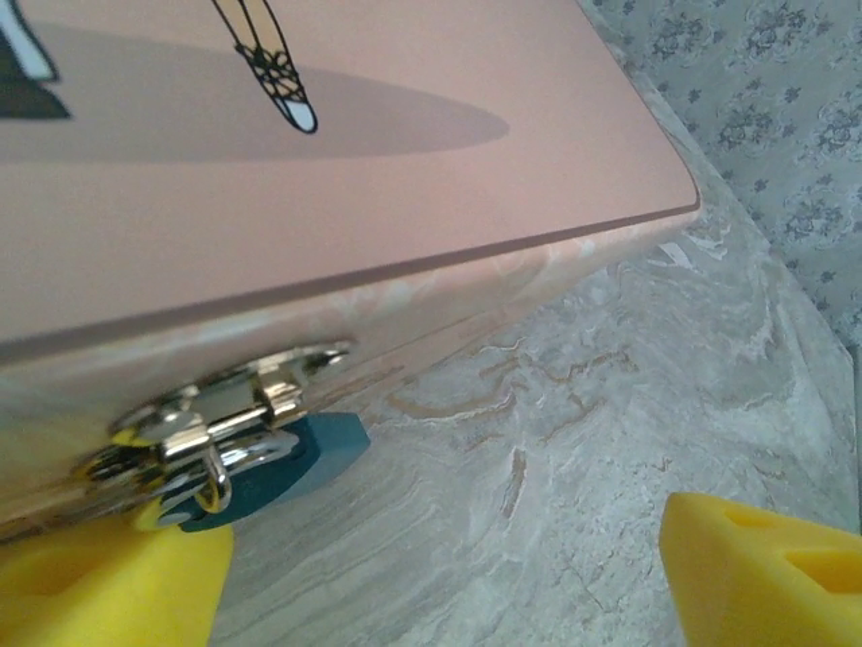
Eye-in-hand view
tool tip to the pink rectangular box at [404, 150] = 6.4 centimeters
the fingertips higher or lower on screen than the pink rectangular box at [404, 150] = lower
